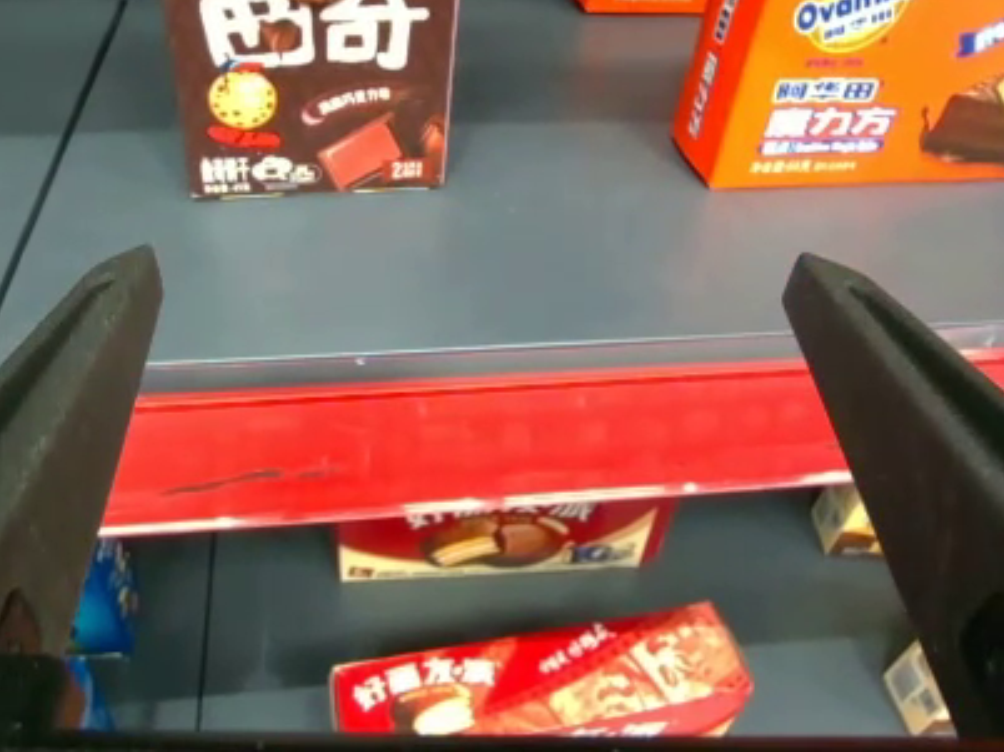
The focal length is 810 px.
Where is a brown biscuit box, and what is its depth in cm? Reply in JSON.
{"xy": [305, 13], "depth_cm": 26.7}
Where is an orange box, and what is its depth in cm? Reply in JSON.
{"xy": [912, 28], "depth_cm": 28.2}
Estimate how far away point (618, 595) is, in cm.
65.0
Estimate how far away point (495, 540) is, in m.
0.637
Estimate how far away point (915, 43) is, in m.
0.285
